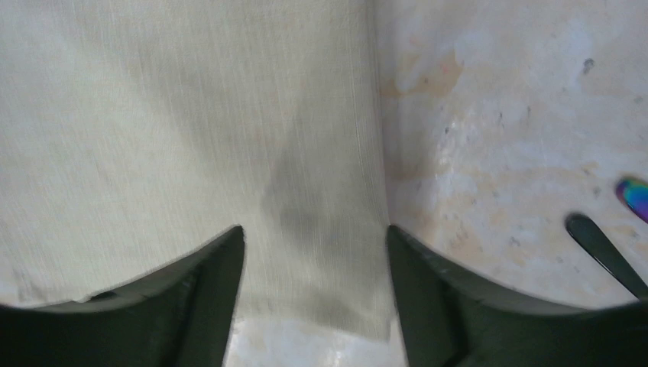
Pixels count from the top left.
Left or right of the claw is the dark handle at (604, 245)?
right
